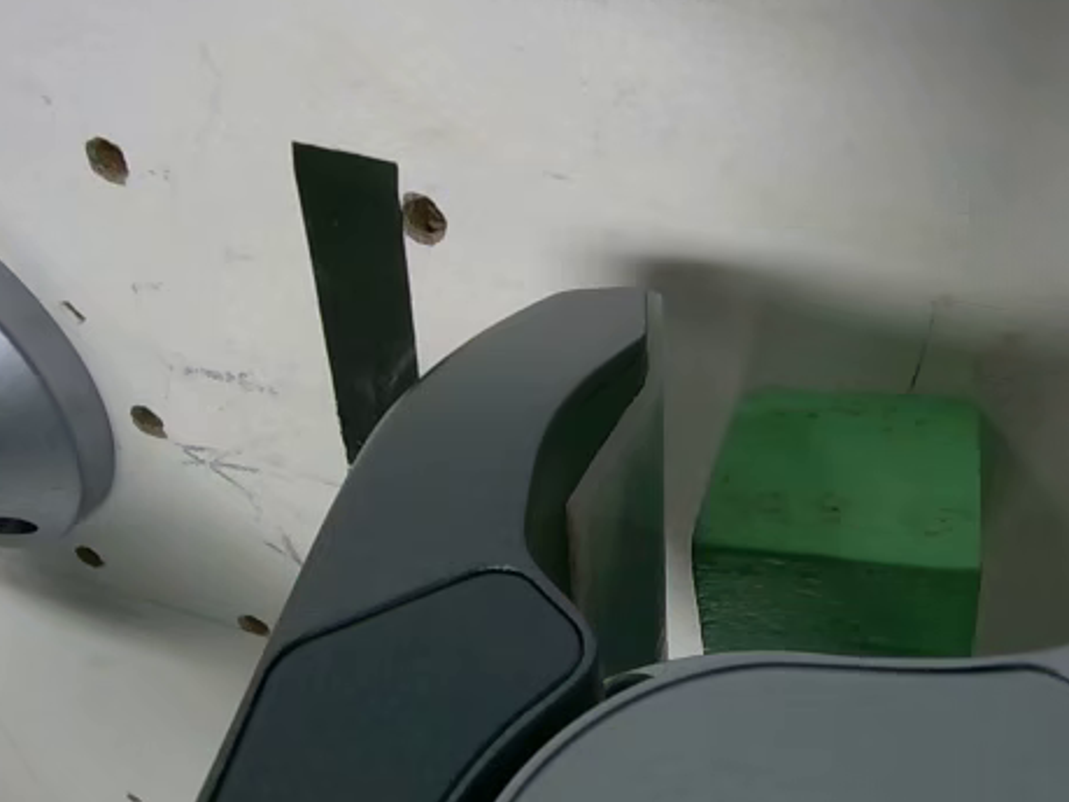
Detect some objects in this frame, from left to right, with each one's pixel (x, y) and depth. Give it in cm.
black tape strip: [350, 203]; 15.7 cm
green wooden block: [830, 523]; 12.6 cm

